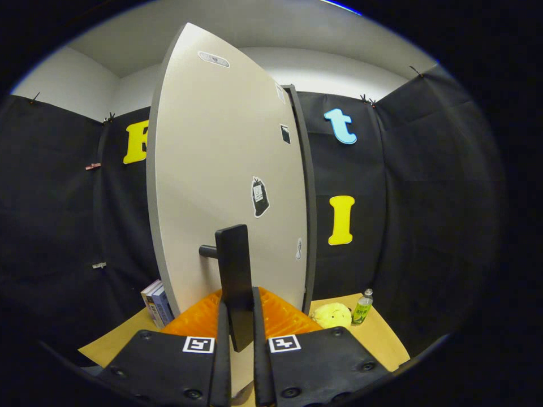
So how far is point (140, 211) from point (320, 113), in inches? around 49.2in
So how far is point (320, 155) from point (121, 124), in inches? around 49.5in
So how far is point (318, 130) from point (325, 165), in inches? around 9.7in
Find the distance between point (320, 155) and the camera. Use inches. around 40.3in
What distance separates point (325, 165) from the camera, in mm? around 1029mm
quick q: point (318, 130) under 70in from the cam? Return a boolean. true
